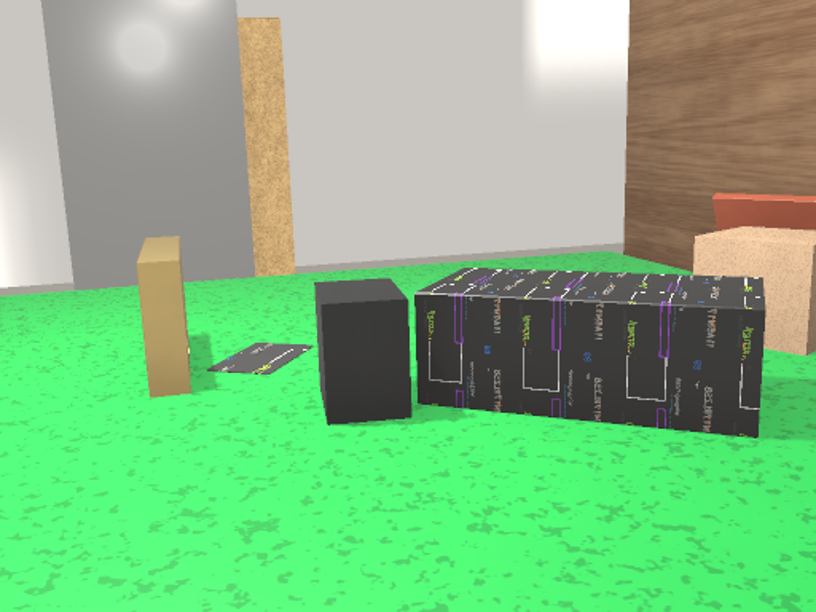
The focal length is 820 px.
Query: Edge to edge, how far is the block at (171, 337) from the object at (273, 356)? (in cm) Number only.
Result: 1.2
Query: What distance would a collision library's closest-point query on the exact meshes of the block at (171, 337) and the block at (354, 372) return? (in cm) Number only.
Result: 8.9
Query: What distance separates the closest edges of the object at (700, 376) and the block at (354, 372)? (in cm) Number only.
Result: 0.8
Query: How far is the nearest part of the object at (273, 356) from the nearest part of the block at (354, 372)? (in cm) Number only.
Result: 5.6
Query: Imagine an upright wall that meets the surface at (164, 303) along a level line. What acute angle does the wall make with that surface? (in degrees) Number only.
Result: 0
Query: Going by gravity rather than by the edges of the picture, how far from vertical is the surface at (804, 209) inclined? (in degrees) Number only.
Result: 20
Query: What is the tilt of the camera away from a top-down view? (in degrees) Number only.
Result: 78
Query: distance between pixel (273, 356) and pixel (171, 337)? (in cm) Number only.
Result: 11.4
